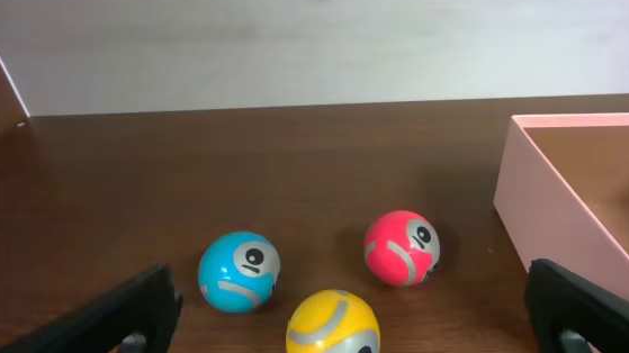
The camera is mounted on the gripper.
Please estimate how far the red ball at (401, 240) lies ahead of the gripper tips along its pointing axis.
1. 148.7 cm
2. 14.3 cm
3. 31.2 cm
4. 68.1 cm
2

Say whether I should move up or down, in my camera's view, to point at the yellow ball at (333, 326).
1. down
2. up
1

In order to align with the yellow ball at (333, 326), should the arm translate left or right?
1. left
2. right
1

